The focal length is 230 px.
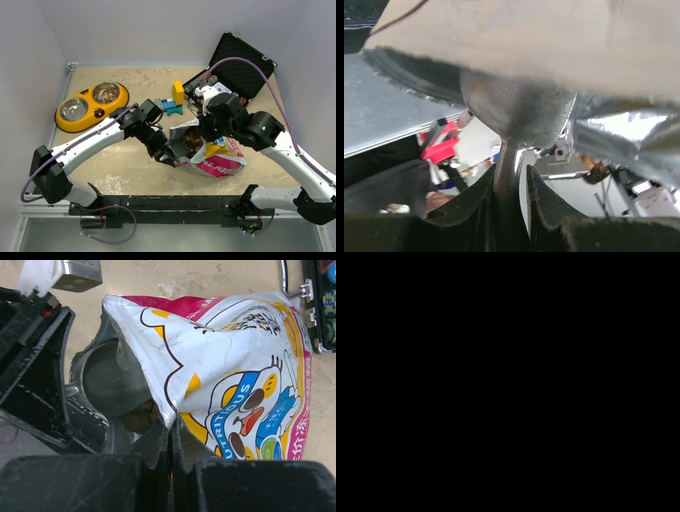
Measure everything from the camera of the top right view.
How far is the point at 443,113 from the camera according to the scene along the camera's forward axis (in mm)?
706

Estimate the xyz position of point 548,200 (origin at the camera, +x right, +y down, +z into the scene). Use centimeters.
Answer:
(1.4, 2.8, 8.3)

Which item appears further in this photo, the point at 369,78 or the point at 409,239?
the point at 369,78

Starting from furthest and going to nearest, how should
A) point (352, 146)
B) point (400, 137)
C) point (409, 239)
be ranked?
point (400, 137) > point (352, 146) > point (409, 239)

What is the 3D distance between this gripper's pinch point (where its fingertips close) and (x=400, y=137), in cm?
65.2

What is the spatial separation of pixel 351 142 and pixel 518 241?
609 mm

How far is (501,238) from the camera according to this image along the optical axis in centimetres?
9.4

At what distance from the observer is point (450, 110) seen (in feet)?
2.36

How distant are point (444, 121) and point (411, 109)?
0.20m

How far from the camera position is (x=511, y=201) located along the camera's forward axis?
98mm

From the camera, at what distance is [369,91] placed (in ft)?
1.27

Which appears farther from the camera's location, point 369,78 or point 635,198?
point 635,198

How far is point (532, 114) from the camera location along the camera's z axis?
9.3 cm

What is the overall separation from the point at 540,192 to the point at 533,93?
0.131 feet

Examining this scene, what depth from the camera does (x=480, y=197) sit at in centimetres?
8.7

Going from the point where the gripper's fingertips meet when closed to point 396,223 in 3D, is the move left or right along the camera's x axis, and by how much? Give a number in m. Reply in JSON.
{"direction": "left", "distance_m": 0.018}

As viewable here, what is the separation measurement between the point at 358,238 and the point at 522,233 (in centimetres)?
7.6

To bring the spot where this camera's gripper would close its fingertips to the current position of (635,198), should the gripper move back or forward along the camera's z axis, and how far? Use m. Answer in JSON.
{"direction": "forward", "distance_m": 0.292}

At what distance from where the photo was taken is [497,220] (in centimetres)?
9.5

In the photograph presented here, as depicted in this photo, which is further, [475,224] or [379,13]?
[379,13]

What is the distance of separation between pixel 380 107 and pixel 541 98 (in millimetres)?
469

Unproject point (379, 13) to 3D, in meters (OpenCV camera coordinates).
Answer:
(-0.144, -0.123, 0.253)

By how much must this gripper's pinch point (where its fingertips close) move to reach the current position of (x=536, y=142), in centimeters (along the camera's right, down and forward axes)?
(0.9, -1.8, -4.7)

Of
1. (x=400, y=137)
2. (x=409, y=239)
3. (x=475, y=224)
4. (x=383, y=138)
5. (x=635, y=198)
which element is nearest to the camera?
(x=409, y=239)

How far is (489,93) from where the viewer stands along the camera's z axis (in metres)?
0.09

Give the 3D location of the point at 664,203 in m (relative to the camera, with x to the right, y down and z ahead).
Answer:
(0.282, 0.143, 0.394)
